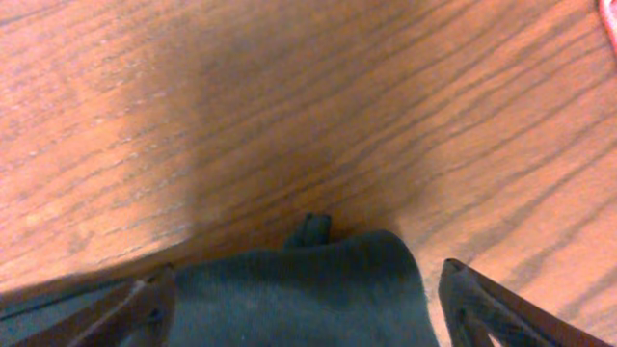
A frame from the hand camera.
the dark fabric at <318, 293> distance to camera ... 0.108m
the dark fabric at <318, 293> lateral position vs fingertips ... Right by 0.005m
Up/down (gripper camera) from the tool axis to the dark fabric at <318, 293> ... Down
